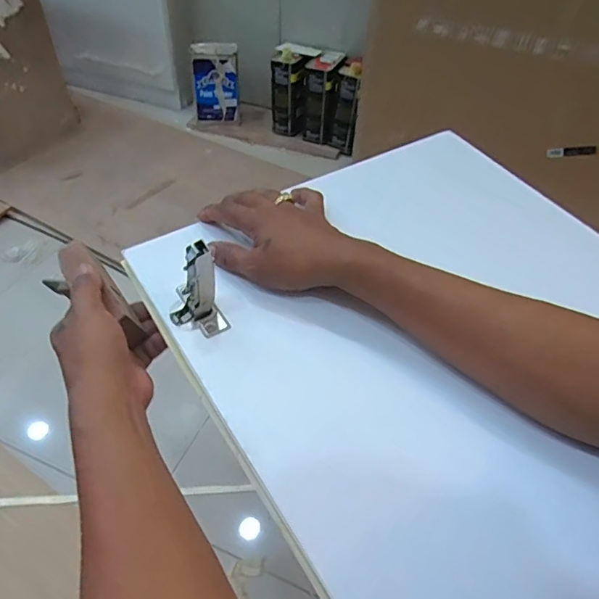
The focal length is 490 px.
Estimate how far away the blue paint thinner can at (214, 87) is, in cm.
167.9
